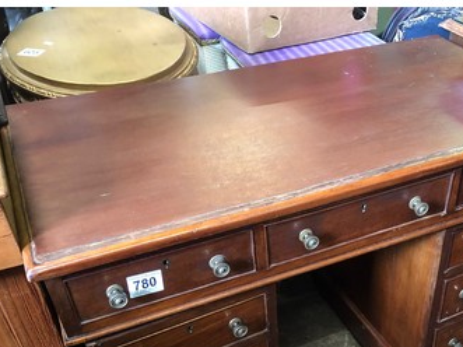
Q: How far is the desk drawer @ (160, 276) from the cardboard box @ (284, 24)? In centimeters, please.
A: 100.2 cm.
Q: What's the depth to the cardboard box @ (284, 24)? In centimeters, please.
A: 225.1 cm.
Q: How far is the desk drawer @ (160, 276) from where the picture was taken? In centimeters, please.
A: 151.4 cm.
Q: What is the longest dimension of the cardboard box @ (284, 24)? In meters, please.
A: 0.513 m.
